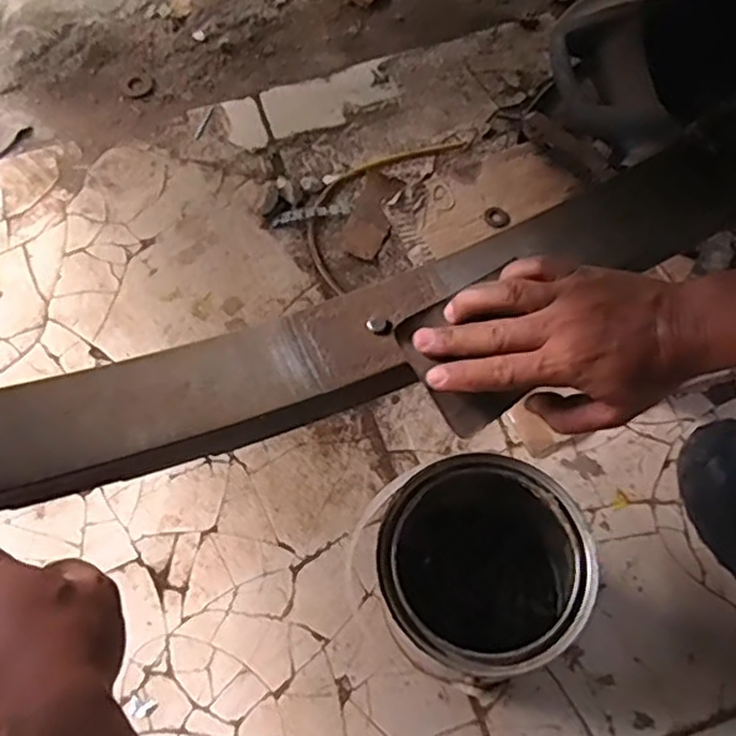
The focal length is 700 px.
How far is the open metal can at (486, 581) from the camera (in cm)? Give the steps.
Edges: (486, 453), (486, 684)
Actual span ≈ 18.6 cm
Span in the image = 684 - 453 = 231 px
Distance from the camera = focal length × actual span / span in the image = 700 × 18.6 / 231 = 56.4 cm
